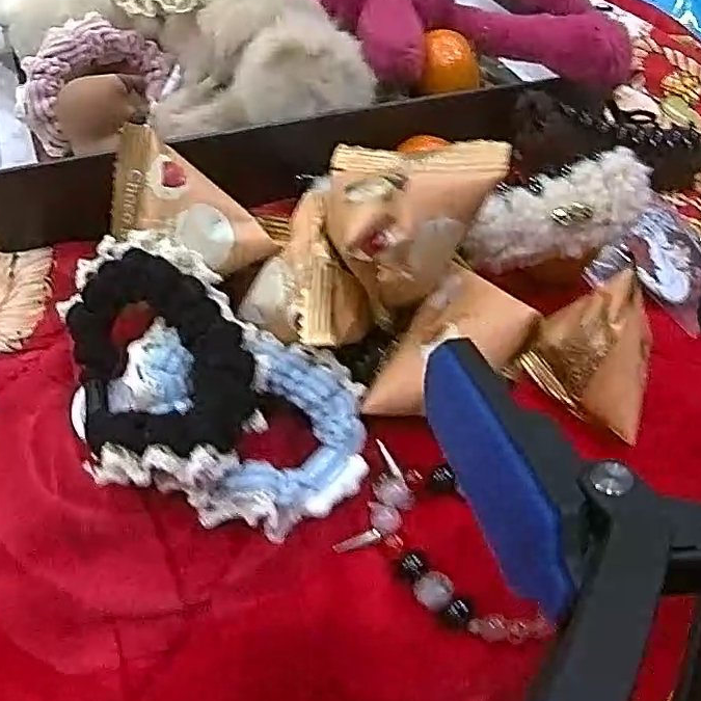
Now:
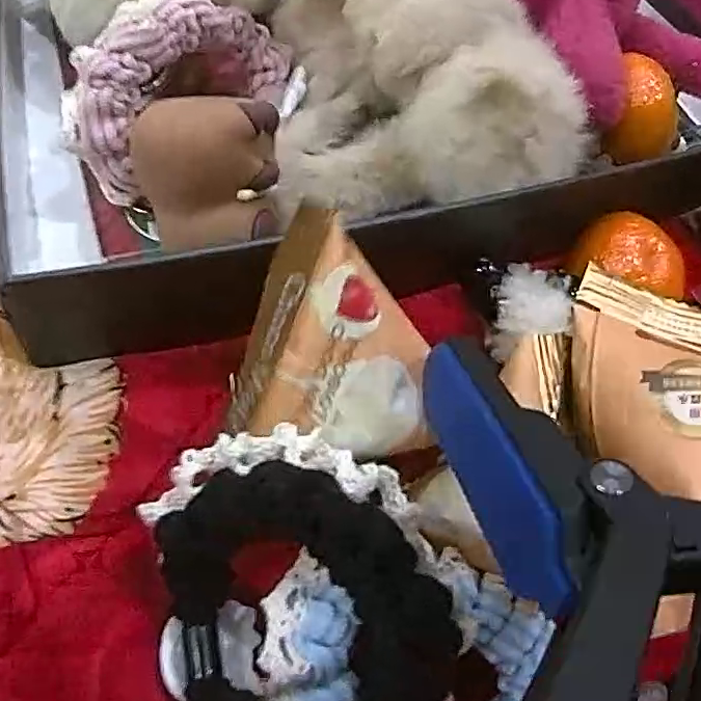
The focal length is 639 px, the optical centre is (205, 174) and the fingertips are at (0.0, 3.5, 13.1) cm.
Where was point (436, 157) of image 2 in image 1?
[254, 101]
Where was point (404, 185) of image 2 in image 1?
[234, 122]
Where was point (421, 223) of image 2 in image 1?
[235, 138]
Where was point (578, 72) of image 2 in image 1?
[372, 40]
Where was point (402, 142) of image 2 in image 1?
[233, 96]
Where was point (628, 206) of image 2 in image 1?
[425, 131]
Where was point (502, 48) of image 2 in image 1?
[290, 24]
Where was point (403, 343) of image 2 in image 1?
[214, 199]
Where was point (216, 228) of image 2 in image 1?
[106, 150]
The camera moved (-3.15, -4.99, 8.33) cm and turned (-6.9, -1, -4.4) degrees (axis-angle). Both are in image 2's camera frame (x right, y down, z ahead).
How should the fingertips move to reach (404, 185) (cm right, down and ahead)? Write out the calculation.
Match in image 1: (234, 122)
Lens distortion: small
Without the rotation = (234, 122) rotated by (6.9, 1, 4.4) degrees = (253, 46)
Disparity in x = 253 - 404 = -151 px
Pixels from centre = 253 - 205 = 48 px
Depth = (focal length * move right - pixels from centre * move ahead) / disparity = (639 * (-3.15) - 48 * 8.33) / (-151) = (-2012.85 - 399.84) / (-151) = -2412.69 / (-151) = 16.0 cm
Right of the camera = (x - centre x) * depth / focal length = (404 - 205) * 16.0 / 639 = 5.0 cm
Down from the camera = (y - centre y) * depth / focal length = (185 - 174) * 16.0 / 639 = 0.3 cm
From the fingertips = (right, down, depth) - fingertips = (5.0, 0.3, 16.0) - (0.0, 3.5, 13.1) = (5.0, -3.2, 2.9) cm
Would closing now pinch that exact spot? no
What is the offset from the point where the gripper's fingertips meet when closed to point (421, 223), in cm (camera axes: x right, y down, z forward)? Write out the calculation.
Match in image 1: (235, 138)
Lens distortion: small
Without the rotation = (235, 138) rotated by (6.9, 1, 4.4) degrees = (252, 63)
Disparity in x = 252 - 421 = -169 px
Pixels from centre = 252 - 205 = 47 px
Depth = (focal length * move right - pixels from centre * move ahead) / disparity = (639 * (-3.15) - 47 * 8.33) / (-169) = (-2012.85 - 391.51) / (-169) = -2404.36 / (-169) = 14.2 cm
Right of the camera ~ 5.0 cm
Down from the camera ~ 1.2 cm
From the fingertips = (right, down, depth) - fingertips = (5.0, 1.2, 14.2) - (0.0, 3.5, 13.1) = (5.0, -2.3, 1.1) cm
Would closing now pinch that exact spot? no
